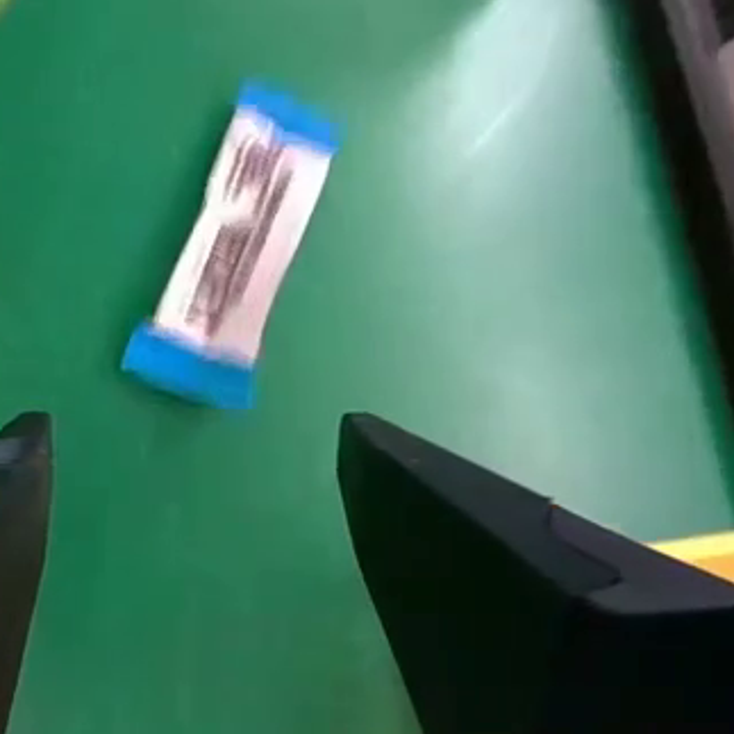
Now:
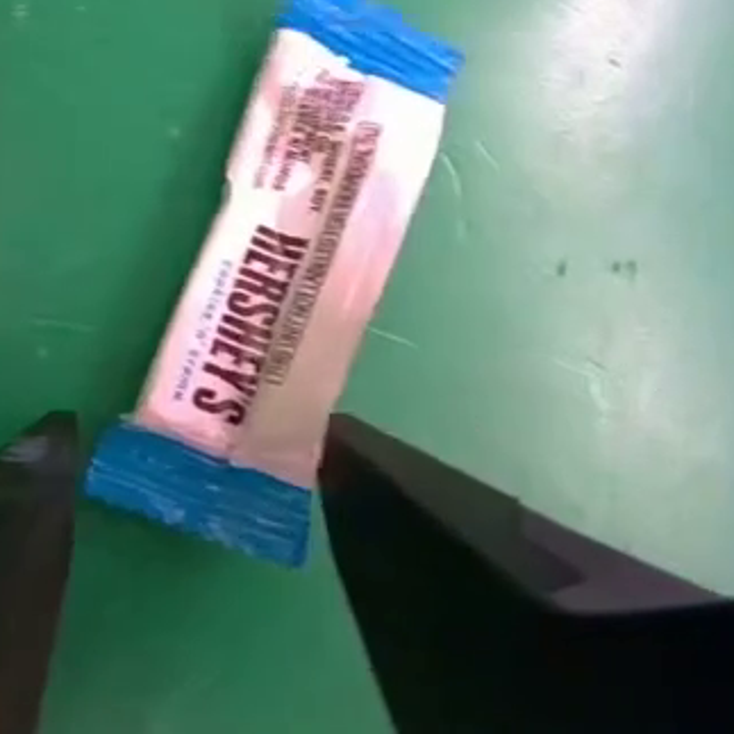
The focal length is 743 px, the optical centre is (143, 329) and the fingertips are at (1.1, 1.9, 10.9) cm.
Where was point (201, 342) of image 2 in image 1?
[190, 285]
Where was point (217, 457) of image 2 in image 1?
[199, 354]
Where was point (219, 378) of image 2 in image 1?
[200, 308]
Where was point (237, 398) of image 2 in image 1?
[212, 318]
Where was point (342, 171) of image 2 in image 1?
[269, 195]
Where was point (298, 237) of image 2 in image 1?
[250, 229]
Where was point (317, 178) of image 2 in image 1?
[255, 198]
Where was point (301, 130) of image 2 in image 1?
[247, 170]
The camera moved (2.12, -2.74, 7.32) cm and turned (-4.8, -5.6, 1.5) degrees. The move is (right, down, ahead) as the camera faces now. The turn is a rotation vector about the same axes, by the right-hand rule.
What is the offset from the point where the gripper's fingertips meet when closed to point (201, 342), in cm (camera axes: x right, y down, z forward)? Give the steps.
Match in image 1: (190, 285)
Lens distortion: small
Without the rotation = (190, 285) rotated by (4.8, 5.6, -1.5) degrees = (262, 219)
Parallax in y = 219 - 342 = -123 px
Pixels from centre = 219 - 329 = -110 px
Depth = (focal length * move down - pixels from centre * move ahead) / parallax = (743 * (-2.74) - (-110) * 7.32) / (-123) = (-2035.82 - (-805.2)) / (-123) = -1230.62 / (-123) = 10.0 cm
Right of the camera = (x - centre x) * depth / focal length = (201 - 143) * 10.0 / 743 = 0.8 cm
Down from the camera = (y - centre y) * depth / focal length = (342 - 329) * 10.0 / 743 = 0.2 cm
Offset = (right, down, depth) - fingertips = (0.8, 0.2, 10.0) - (1.1, 1.9, 10.9) = (-0.3, -1.7, -0.9) cm
Between the fingers? no
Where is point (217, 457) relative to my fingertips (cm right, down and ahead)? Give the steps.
Match in image 1: (199, 354)
Lens distortion: small
Without the rotation = (199, 354) rotated by (4.8, 5.6, -1.5) degrees = (273, 289)
Parallax in y = 289 - 457 = -168 px
Pixels from centre = 289 - 329 = -40 px
Depth = (focal length * move down - pixels from centre * move ahead) / parallax = (743 * (-2.74) - (-40) * 7.32) / (-168) = (-2035.82 - (-292.8)) / (-168) = -1743.02 / (-168) = 10.4 cm
Right of the camera = (x - centre x) * depth / focal length = (217 - 143) * 10.4 / 743 = 1.0 cm
Down from the camera = (y - centre y) * depth / focal length = (457 - 329) * 10.4 / 743 = 1.8 cm
Offset = (right, down, depth) - fingertips = (1.0, 1.8, 10.4) - (1.1, 1.9, 10.9) = (-0.1, -0.1, -0.5) cm
Between the fingers? yes
